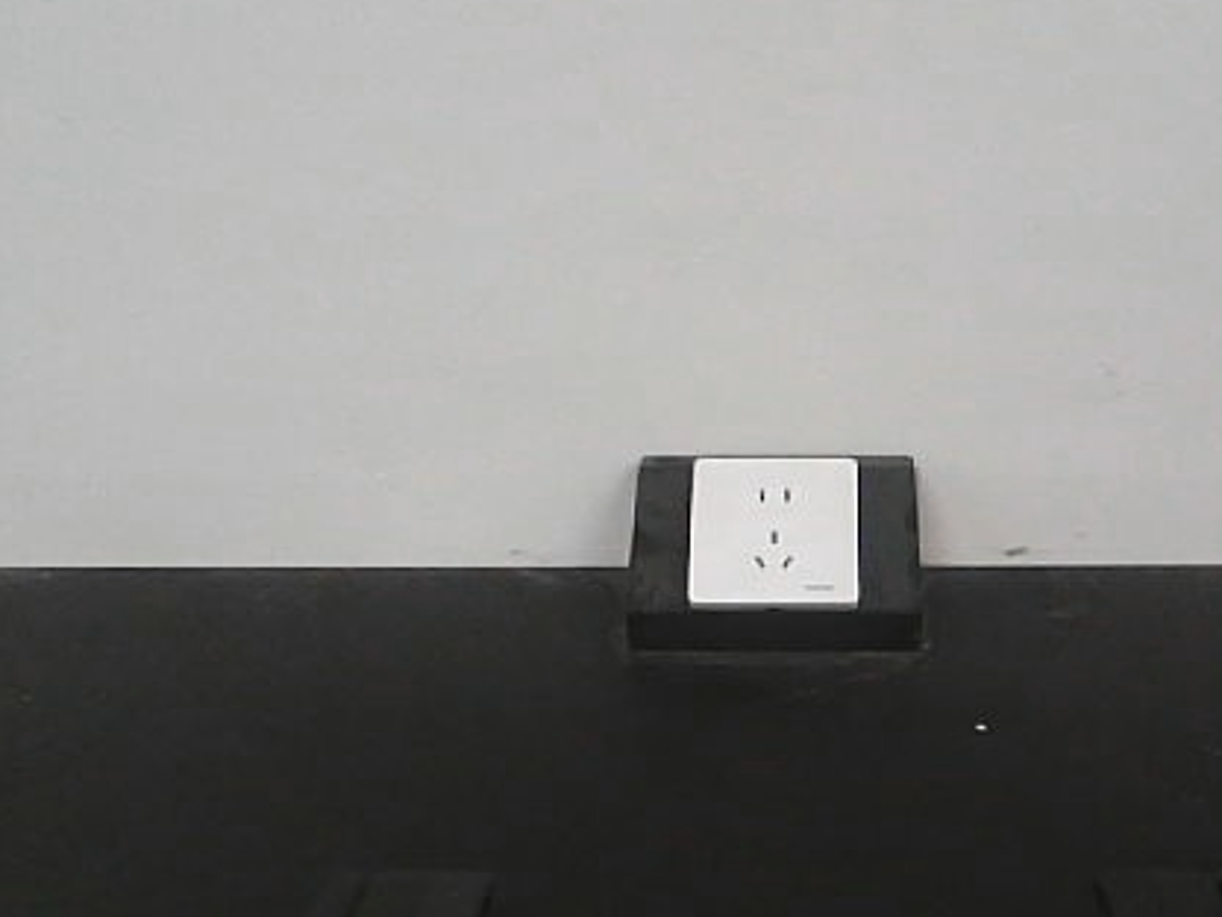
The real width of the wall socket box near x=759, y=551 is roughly 14 centimeters.
